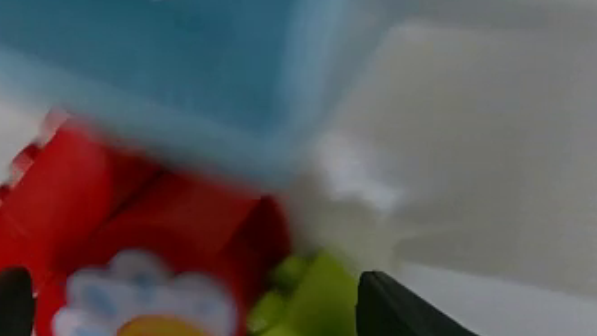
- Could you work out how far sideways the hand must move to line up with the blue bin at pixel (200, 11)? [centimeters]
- 0.3 centimetres right
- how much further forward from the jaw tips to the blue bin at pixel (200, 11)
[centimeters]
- 1.1 centimetres
